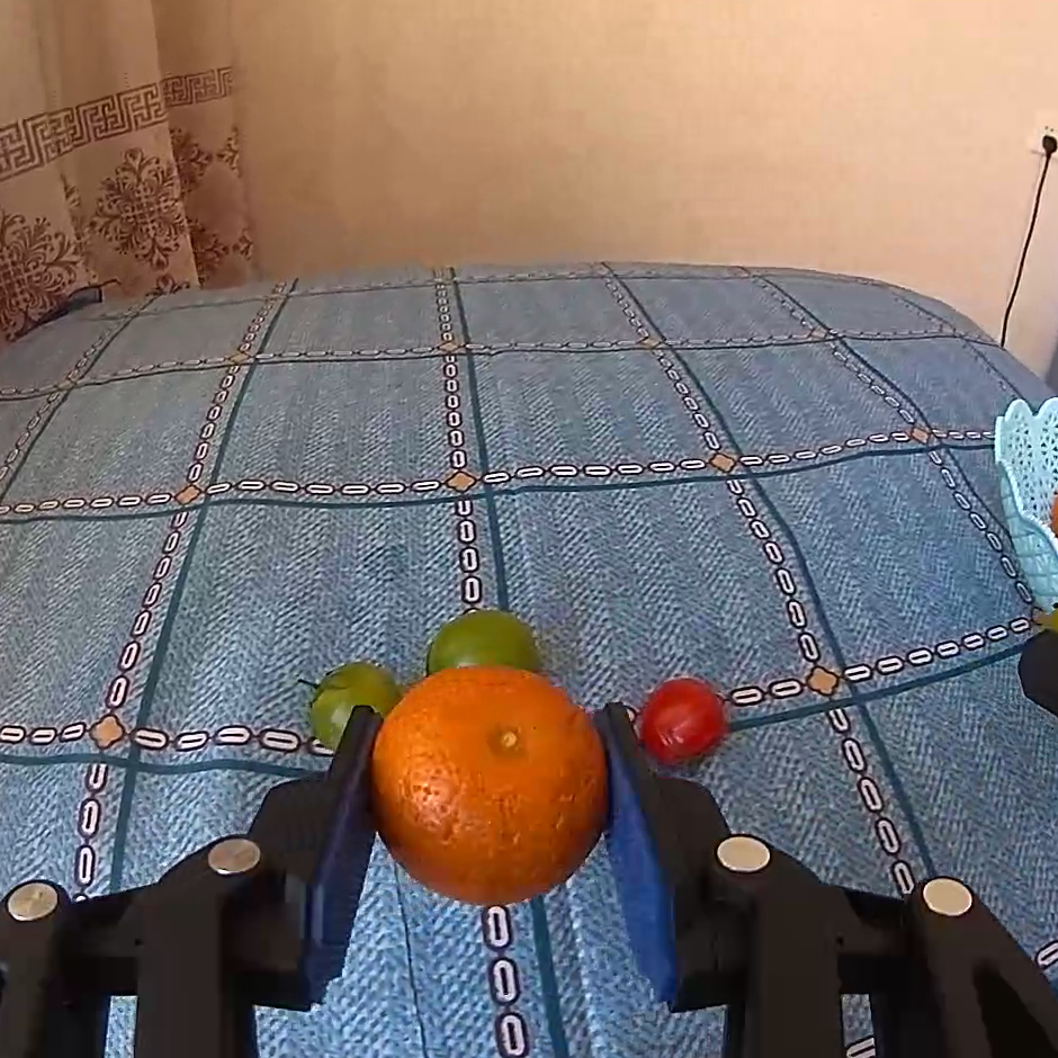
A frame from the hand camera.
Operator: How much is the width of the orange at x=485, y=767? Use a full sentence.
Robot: A gripper closing on the orange at x=485, y=767 needs an opening of about 3.5 cm.
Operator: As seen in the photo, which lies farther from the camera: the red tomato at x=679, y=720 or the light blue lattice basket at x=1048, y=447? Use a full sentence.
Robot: In terms of distance to the camera, between the red tomato at x=679, y=720 and the light blue lattice basket at x=1048, y=447 the larger belongs to the light blue lattice basket.
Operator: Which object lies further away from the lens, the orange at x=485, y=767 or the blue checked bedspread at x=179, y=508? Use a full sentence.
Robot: From the camera's viewpoint, the farther of the orange at x=485, y=767 and the blue checked bedspread at x=179, y=508 is the blue checked bedspread.
